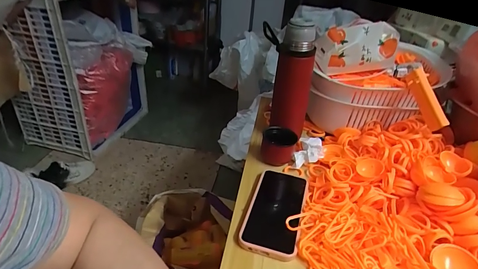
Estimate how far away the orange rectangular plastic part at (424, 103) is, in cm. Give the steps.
Opposite edges: (411, 70), (440, 129)
Actual size: about 11.4 cm
Apparent size = sqrt((440 - 411)^2 + (129 - 70)^2) = 66 px
Focal length: about 310 px
Depth = focal length * actual size / apparent size = 310 * 11.4 / 66 = 53.5 cm
